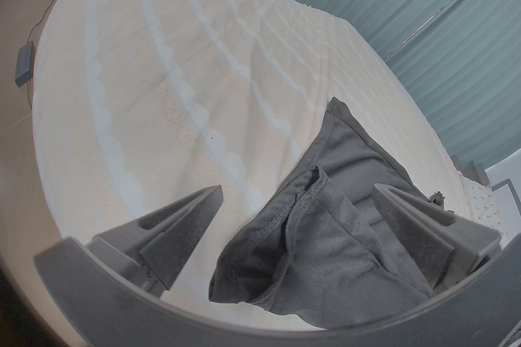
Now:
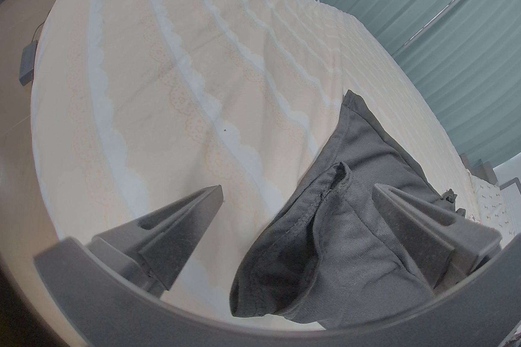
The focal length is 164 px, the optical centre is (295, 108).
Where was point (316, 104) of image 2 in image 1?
[300, 111]
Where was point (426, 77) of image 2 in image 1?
[418, 80]
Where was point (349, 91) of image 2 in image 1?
[333, 98]
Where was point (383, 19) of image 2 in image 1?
[375, 23]
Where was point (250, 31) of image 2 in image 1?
[238, 41]
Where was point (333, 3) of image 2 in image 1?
[327, 7]
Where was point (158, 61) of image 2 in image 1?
[151, 73]
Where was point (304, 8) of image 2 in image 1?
[295, 14]
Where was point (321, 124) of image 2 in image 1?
[304, 131]
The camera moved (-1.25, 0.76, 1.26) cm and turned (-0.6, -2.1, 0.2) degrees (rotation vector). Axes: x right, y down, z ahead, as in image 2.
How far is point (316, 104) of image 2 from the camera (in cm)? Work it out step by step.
In image 1: (300, 111)
Lens distortion: small
Without the rotation = (300, 111) rotated by (0.6, 2.1, -0.2) degrees = (306, 109)
Shift in x = 306 - 316 = -10 px
Pixels from centre = 306 - 295 = 11 px
Depth = (focal length * move right - pixels from centre * move ahead) / shift = (164 * (-1.25) - 11 * 1.26) / (-10) = (-205 - 13.86) / (-10) = -218.86 / (-10) = 21.9 cm
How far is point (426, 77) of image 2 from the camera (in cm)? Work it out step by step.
In image 1: (418, 80)
Lens distortion: too large to triangulate
Depth ~ 121.5 cm
